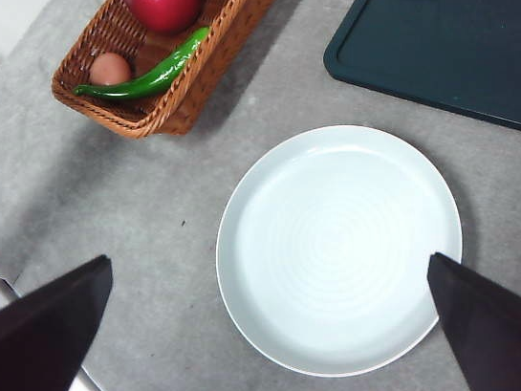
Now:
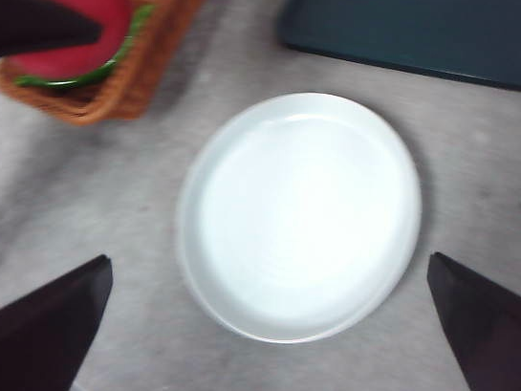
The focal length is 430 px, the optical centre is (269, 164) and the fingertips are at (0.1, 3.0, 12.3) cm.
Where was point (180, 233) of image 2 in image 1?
[217, 251]
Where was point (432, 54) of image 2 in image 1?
[482, 98]
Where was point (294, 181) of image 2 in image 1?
[334, 212]
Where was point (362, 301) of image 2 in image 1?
[398, 343]
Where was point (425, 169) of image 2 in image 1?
[470, 215]
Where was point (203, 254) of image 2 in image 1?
[238, 275]
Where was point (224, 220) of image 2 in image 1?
[261, 243]
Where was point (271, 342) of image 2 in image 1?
[300, 373]
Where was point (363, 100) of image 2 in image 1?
[409, 138]
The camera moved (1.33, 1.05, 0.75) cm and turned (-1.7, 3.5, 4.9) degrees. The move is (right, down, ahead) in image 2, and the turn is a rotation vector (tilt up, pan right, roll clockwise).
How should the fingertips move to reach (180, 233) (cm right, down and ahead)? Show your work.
Same point in image 1: (217, 251)
Lens distortion: small
Corrected for the turn = (217, 251) rotated by (1.7, -3.5, -4.9) degrees = (198, 244)
Parallax in x = 198 − 180 = 18 px
Pixels from centre = 198 − 269 = -71 px
Depth = (focal length × move right − pixels from centre × move ahead) ÷ parallax = (430 × 1.33 − (-71) × 0.75) ÷ 18 = (571.9 − (-53.25)) ÷ 18 = 625.15 ÷ 18 = 34.7 cm
Right of the camera = (x − centre x) × depth ÷ focal length = (180 − 269) × 34.7 ÷ 430 = -7.2 cm
Down from the camera = (y − centre y) × depth ÷ focal length = (233 − 164) × 34.7 ÷ 430 = 5.6 cm
From the fingertips = (right, down, depth) − fingertips = (-7.2, 5.6, 34.7) − (0.1, 3.0, 12.3) = (-7.3, 2.6, 22.4) cm
Would closing now pinch that exact spot? no
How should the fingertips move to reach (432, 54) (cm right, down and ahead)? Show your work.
Same point in image 1: (482, 98)
Lens distortion: small
Corrected for the turn = (482, 98) rotated by (1.7, -3.5, -4.9) degrees = (445, 70)
Parallax in y = 70 − 54 = 16 px
Pixels from centre = 70 − 164 = -94 px
Depth = (focal length × move down − pixels from centre × move ahead) ÷ parallax = (430 × 1.05 − (-94) × 0.75) ÷ 16 = (451.5 − (-70.5)) ÷ 16 = 522 ÷ 16 = 32.6 cm
Right of the camera ≈ 12.3 cm
Down from the camera ≈ -8.2 cm
From the fingertips = (right, down, depth) − fingertips = (12.3, -8.2, 32.6) − (0.1, 3.0, 12.3) = (12.2, -11.2, 20.3) cm
Would closing now pinch that exact spot? no
